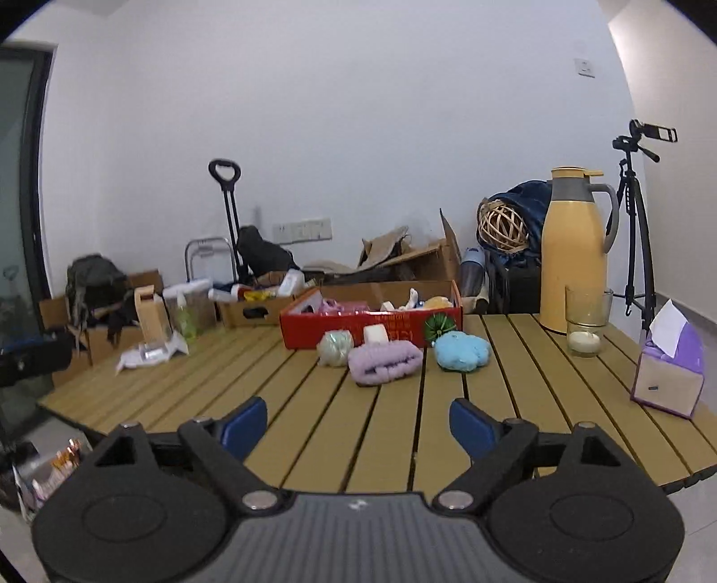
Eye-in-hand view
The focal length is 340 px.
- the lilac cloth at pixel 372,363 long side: 0.105 m.
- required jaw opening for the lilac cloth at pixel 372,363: 0.055 m.
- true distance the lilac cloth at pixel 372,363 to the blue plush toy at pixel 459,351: 0.128 m.
